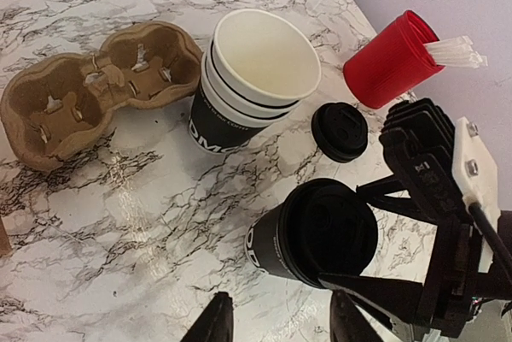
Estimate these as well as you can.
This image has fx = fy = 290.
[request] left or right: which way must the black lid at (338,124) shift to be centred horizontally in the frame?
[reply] left
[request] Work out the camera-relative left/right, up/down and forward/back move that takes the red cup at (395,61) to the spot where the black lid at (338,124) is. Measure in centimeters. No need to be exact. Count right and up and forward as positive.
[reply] [-9, -10, -1]
